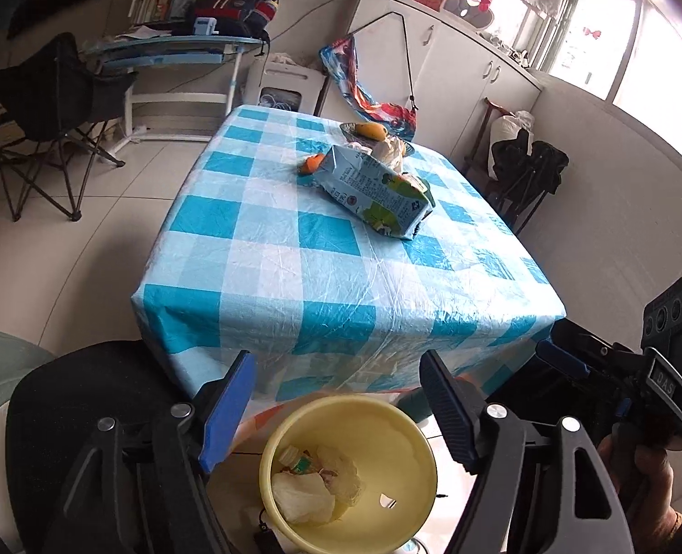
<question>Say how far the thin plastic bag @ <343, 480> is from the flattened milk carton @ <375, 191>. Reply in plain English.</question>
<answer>They're about 18.9 in apart.</answer>
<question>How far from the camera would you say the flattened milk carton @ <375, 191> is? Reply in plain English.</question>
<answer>It's about 10.8 in away.</answer>
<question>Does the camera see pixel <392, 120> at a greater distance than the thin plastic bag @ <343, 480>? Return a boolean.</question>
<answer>True</answer>
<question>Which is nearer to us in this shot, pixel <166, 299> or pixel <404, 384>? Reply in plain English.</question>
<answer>Pixel <166, 299> is nearer.</answer>
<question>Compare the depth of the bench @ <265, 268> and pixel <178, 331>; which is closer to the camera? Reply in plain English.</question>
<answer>Pixel <178, 331> is the nearer one.</answer>
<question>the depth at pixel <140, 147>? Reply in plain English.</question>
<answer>Maybe 41.2 in.</answer>
